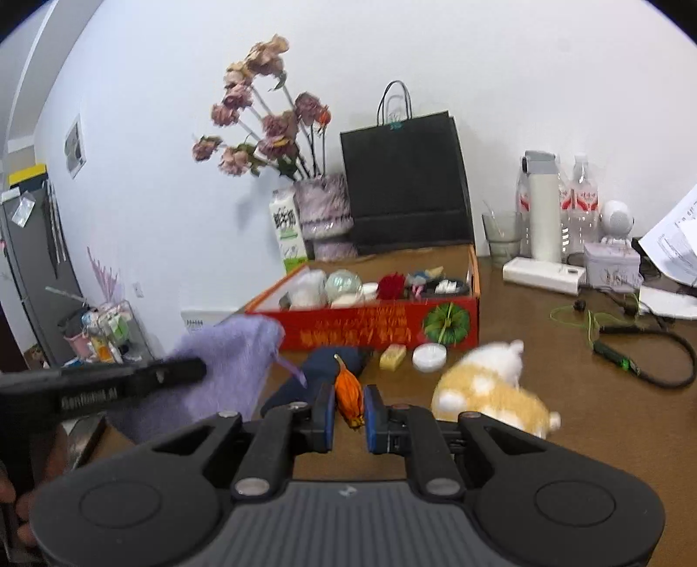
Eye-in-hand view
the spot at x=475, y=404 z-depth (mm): 232
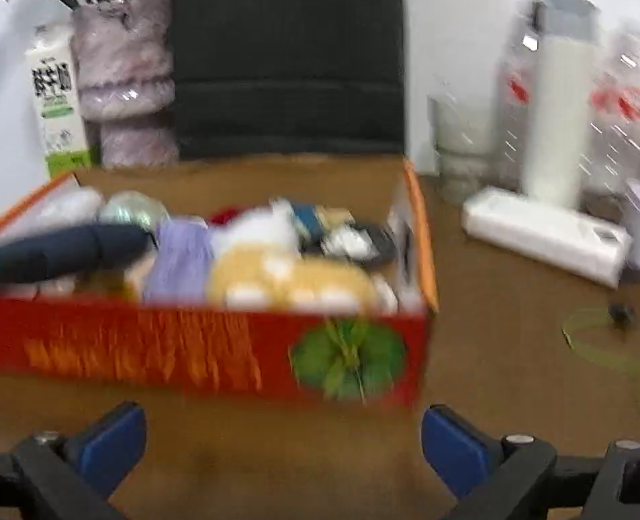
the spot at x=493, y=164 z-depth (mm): 488
